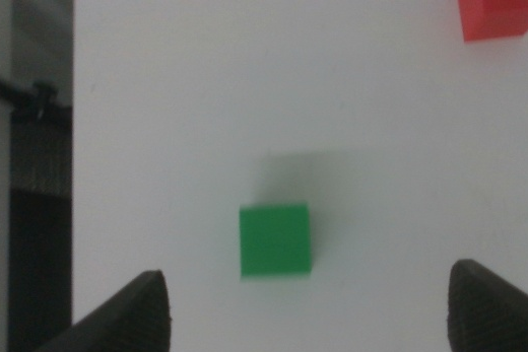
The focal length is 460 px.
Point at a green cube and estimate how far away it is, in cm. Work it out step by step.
Pixel: (274, 240)
Edges: (274, 204), (276, 276)
Size in the image = sqrt((276 - 274)^2 + (276 - 204)^2) = 72 px
Actual size: about 5.0 cm
Distance from the camera = focal length * actual size / size in the image = 460 * 5.0 / 72 = 31.9 cm
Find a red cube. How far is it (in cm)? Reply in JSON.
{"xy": [501, 17], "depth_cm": 34.8}
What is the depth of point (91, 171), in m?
0.394
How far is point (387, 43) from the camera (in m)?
0.391
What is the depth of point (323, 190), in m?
0.378
